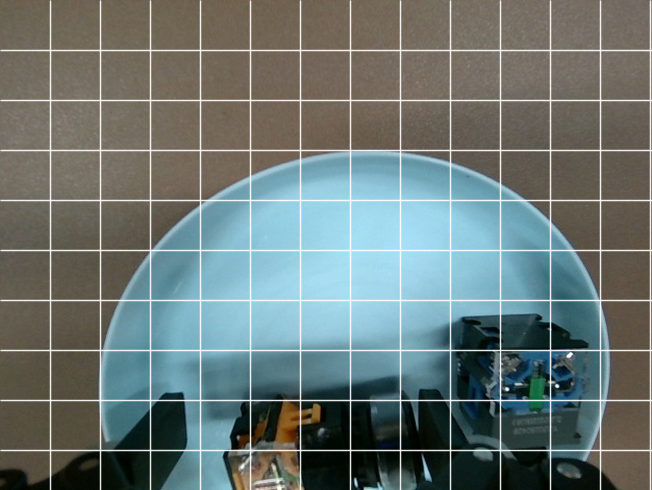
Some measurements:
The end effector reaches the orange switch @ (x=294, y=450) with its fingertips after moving 0.0 in to the left, 0.1 in down and 1.3 in back.
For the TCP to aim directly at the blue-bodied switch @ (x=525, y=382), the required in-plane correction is 3.0 in to the right and 0.8 in up.
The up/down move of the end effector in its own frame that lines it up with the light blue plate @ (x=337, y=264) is 2.3 in up.
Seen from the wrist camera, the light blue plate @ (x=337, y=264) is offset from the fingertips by 0.5 in to the right.
